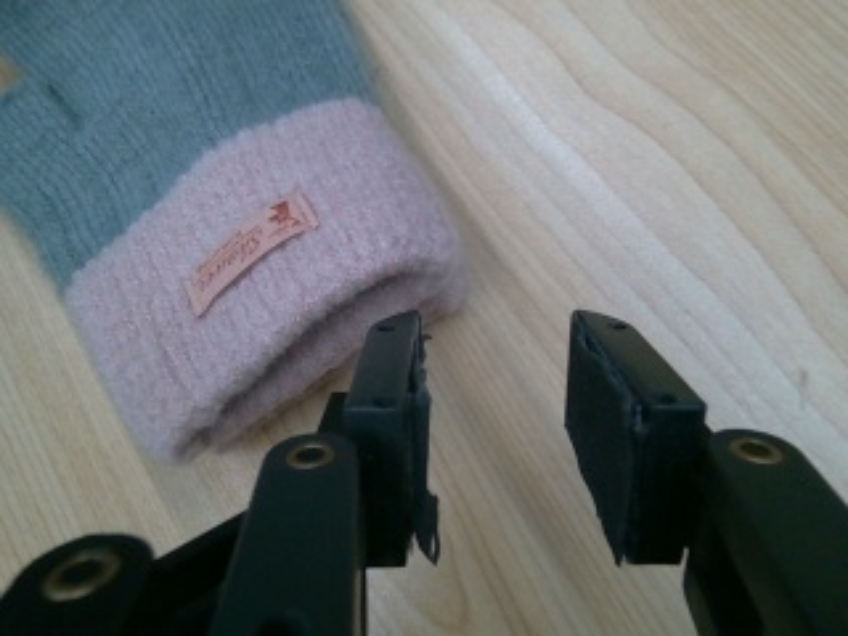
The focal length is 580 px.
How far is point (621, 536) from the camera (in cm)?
7.7
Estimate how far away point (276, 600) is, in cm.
4.8
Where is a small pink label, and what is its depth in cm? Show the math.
Pixel: (284, 218)
Edge pixels: (189, 294), (307, 203)
Size in the image = √((307 - 189)² + (294 - 203)²) = 149 px
True size ≈ 3.1 cm
Depth = focal length · true size / size in the image = 580 · 3.1 / 149 = 12.1 cm
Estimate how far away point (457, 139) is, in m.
0.164
